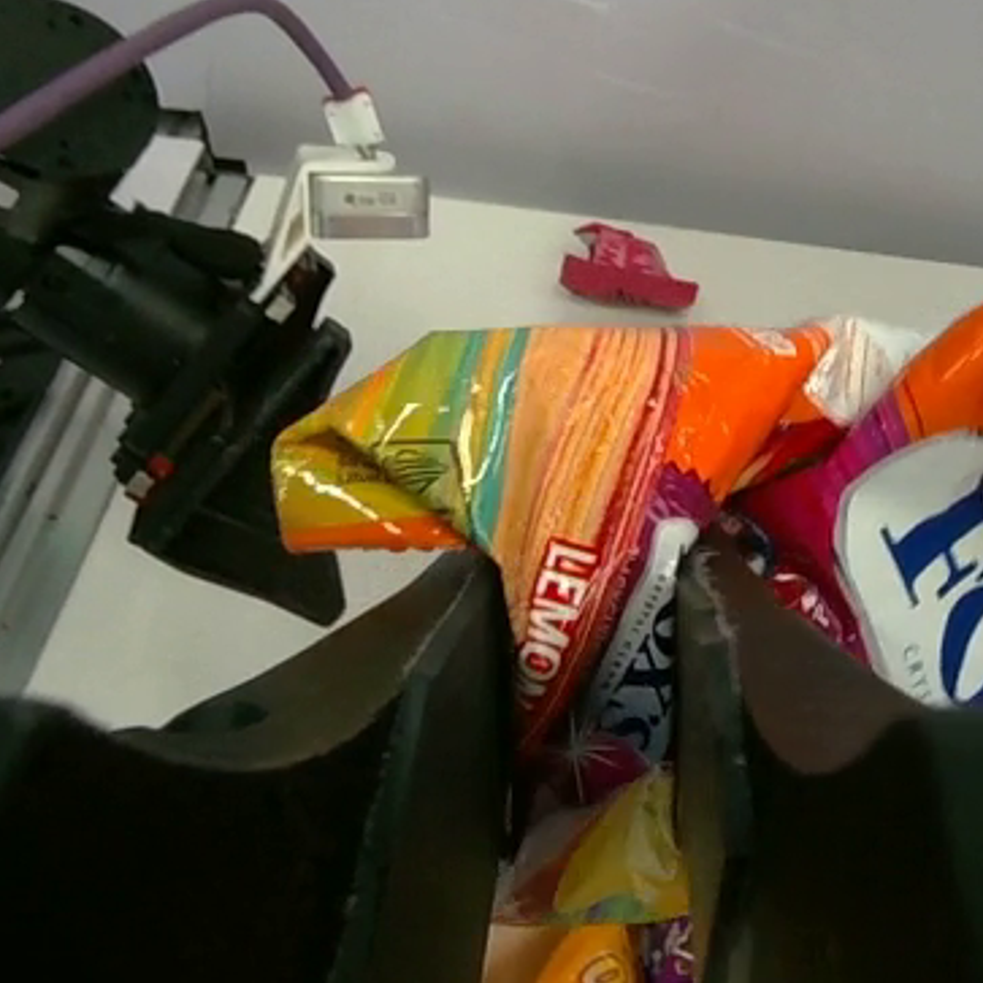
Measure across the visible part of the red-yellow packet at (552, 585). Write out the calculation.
True span ≈ 5.1 cm
Opposite edges: (550, 328), (554, 729)
Span in the image = √((554 − 550)² + (729 − 328)²) = 401 px
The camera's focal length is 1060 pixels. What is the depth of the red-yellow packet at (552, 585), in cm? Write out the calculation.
Depth = focal length × true span ÷ span in the image = 1060 × 5.1 ÷ 401 = 13.5 cm
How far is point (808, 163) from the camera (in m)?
0.78
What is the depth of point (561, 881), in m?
0.13
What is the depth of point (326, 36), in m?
0.72
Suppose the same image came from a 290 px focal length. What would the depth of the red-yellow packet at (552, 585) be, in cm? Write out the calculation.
Depth = focal length × true span ÷ span in the image = 290 × 5.1 ÷ 401 = 3.7 cm
